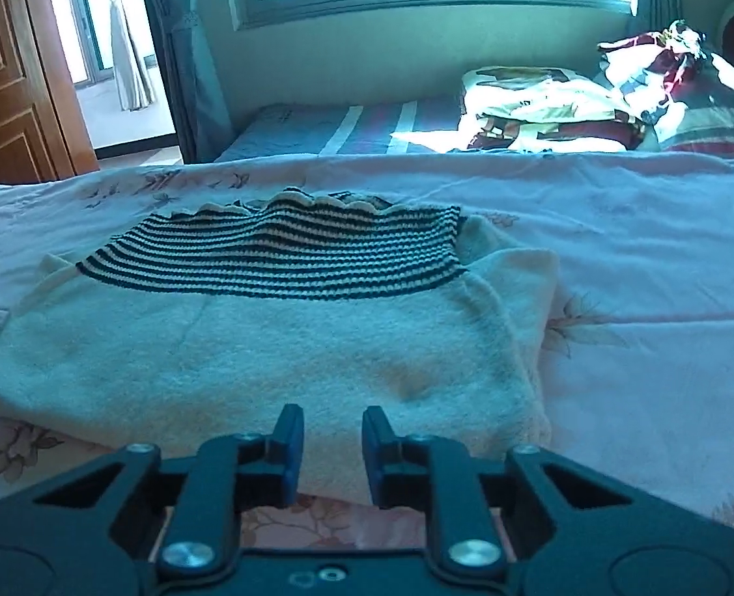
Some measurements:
| camera-to-point <85, 33> distance | 3.2 meters |
| farther one between point <667, 111> and point <567, 328> | Point <667, 111> |
| point <100, 128> z distance from camera | 3.3 meters |
| point <601, 527> or point <574, 28> in front | Point <601, 527> |
| viewer distance to point <114, 60> | 3.3 meters |
| point <667, 111> / point <601, 527> distance | 1.4 meters |
| straight-line distance point <100, 128> to point <85, 33> | 1.0 meters |
| estimated 3D distance, point <574, 28> to point <114, 60> | 3.5 meters |
